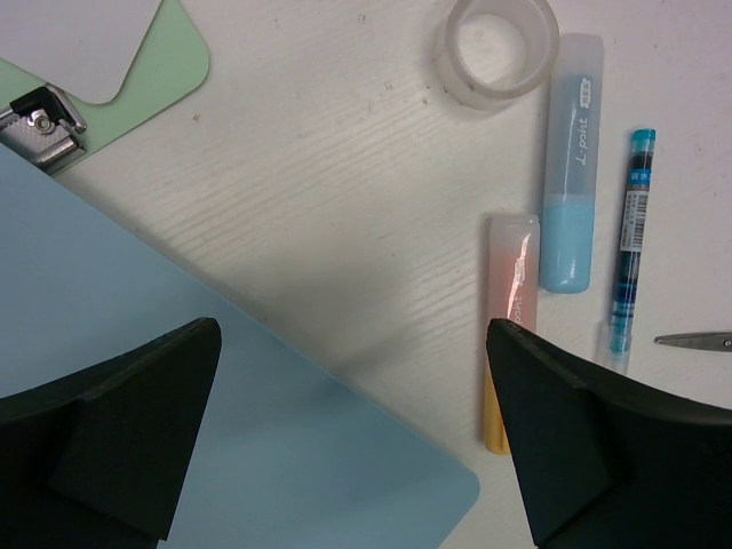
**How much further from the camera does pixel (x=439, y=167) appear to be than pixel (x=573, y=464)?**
Around 4.7in, I think.

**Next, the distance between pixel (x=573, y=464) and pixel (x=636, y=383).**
It's about 0.8in.

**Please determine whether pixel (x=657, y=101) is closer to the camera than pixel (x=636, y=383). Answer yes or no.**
No.

